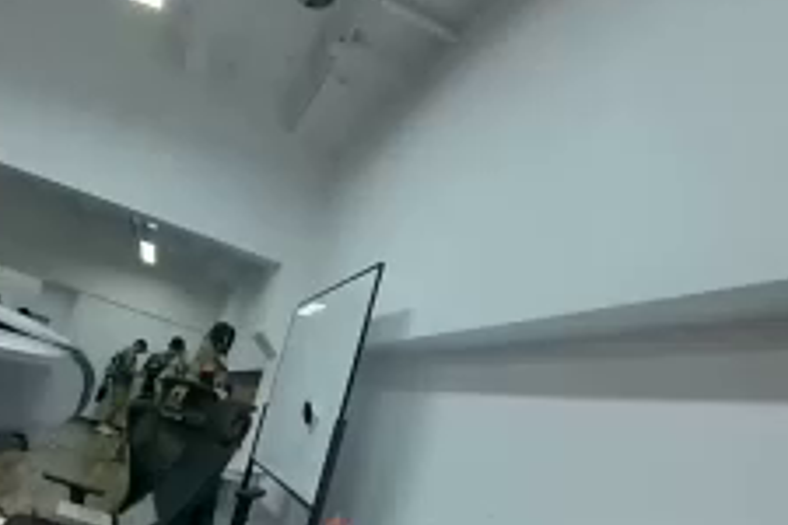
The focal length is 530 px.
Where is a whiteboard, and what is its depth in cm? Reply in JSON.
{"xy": [306, 407], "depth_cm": 200.2}
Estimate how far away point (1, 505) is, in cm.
294.0
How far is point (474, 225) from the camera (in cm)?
163.9
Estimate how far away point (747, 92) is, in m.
0.787
